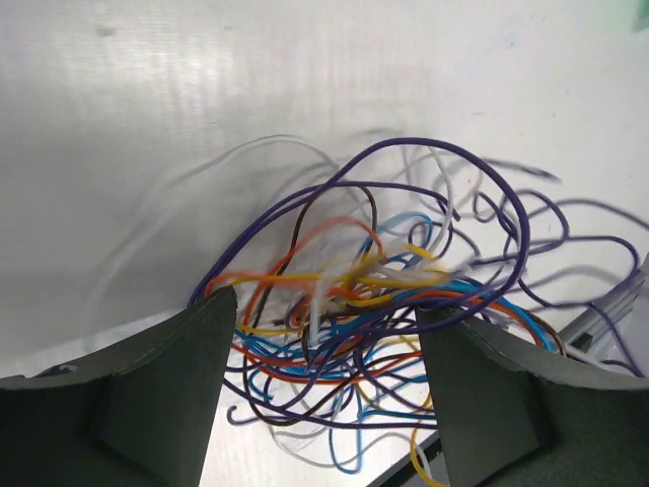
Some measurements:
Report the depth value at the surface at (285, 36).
119 millimeters
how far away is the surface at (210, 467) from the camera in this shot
177 millimeters
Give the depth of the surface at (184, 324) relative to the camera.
105 millimeters
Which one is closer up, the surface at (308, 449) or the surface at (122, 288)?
the surface at (122, 288)
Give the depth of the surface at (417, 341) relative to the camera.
222 millimeters
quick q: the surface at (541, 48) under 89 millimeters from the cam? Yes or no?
no
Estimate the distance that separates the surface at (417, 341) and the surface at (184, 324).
150 millimeters
